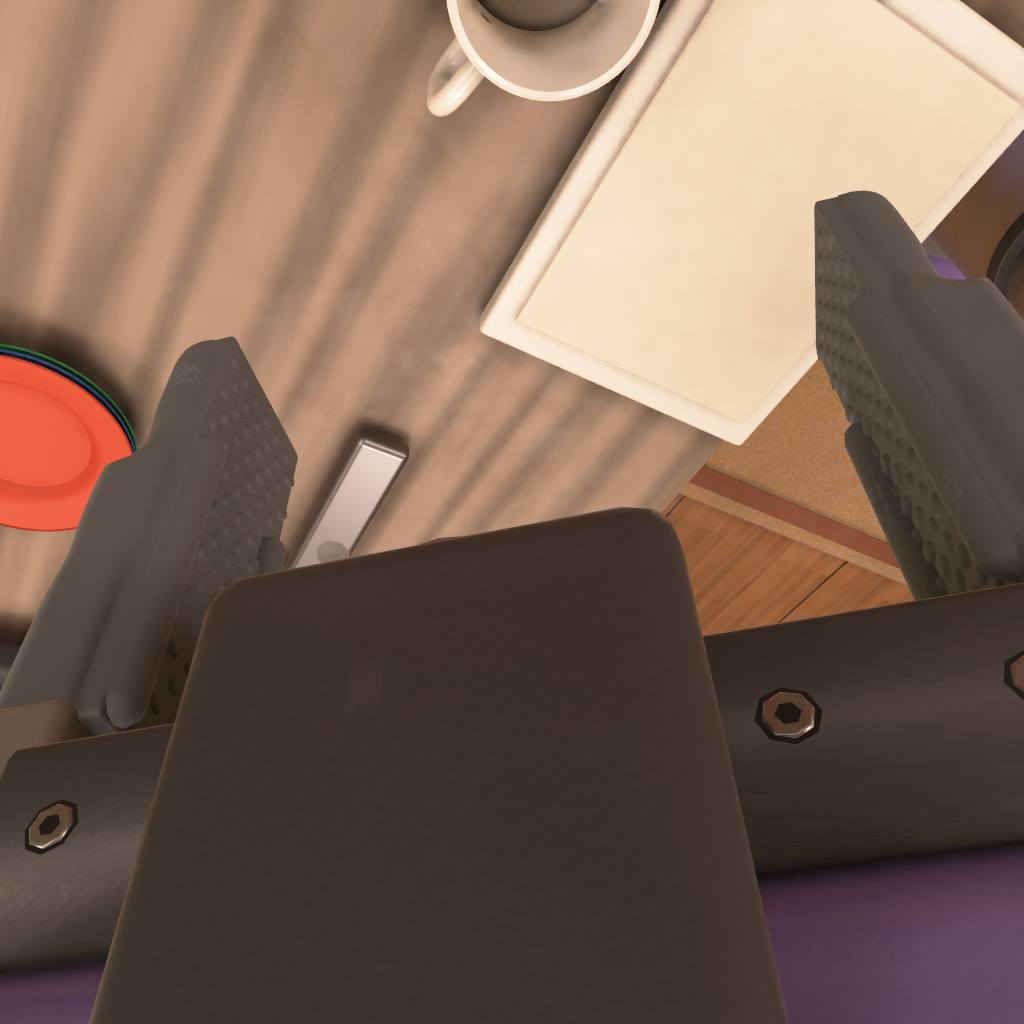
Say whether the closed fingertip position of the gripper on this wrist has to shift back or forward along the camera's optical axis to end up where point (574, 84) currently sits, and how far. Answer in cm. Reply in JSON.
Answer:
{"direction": "forward", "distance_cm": 25.2}

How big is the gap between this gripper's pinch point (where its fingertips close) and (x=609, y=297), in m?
0.415

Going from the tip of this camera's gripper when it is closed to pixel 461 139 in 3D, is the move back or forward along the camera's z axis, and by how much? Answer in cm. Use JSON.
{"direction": "forward", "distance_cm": 35.1}

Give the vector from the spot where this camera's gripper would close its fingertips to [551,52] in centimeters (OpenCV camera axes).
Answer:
(1.6, -19.3, 28.5)

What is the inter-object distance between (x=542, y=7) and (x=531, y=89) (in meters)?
0.085

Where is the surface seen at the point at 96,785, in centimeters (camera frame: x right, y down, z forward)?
(-3.6, 2.4, 7.9)

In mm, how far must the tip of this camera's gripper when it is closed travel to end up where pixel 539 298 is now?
409

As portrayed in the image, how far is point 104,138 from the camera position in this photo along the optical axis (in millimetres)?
495

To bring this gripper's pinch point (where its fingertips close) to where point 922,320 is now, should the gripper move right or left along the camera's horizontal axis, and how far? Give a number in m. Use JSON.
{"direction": "right", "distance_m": 0.047}

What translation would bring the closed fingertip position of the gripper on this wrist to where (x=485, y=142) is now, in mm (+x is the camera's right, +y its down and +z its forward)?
(-18, -177, 352)

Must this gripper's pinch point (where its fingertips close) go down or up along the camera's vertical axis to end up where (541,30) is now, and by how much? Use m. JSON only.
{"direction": "up", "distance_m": 0.217}

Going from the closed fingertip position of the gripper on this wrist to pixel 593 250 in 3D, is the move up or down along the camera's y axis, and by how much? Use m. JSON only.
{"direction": "up", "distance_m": 0.124}

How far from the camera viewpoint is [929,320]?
111mm

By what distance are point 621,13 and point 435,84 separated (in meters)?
0.092

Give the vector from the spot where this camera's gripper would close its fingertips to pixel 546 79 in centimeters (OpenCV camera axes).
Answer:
(1.3, -16.8, 26.0)

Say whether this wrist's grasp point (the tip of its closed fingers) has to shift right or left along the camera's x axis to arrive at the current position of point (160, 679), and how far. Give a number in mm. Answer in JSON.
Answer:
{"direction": "left", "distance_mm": 46}

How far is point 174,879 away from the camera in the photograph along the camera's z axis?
45 millimetres

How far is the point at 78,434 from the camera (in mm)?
610

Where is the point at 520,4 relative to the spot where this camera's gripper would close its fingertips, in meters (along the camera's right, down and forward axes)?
(0.001, -0.225, 0.301)

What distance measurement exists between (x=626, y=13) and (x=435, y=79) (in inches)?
3.74
